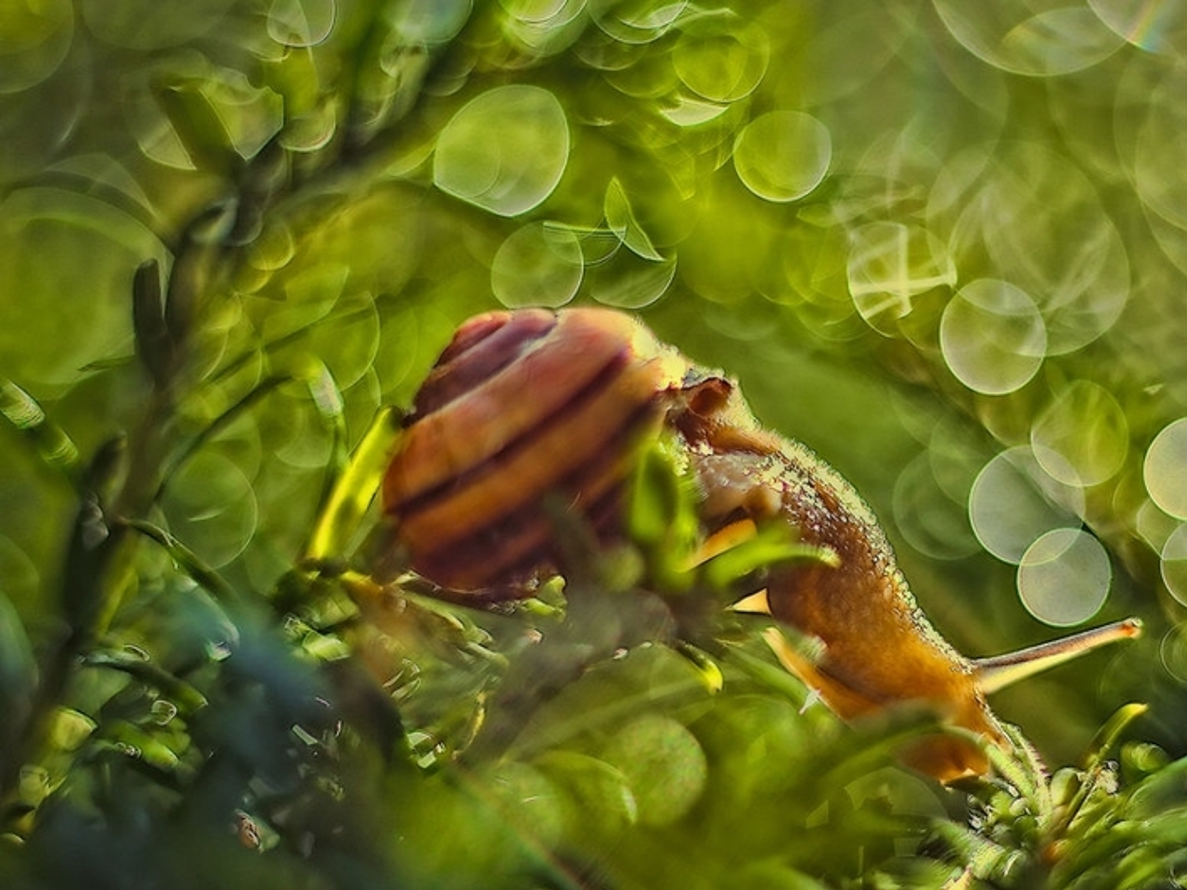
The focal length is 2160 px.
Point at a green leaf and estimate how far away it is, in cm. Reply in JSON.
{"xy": [354, 490], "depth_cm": 13.0}
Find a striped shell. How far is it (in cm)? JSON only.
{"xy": [522, 443], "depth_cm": 13.9}
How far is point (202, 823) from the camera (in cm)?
10.0
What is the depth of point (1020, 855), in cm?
12.3
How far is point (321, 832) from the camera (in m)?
0.102
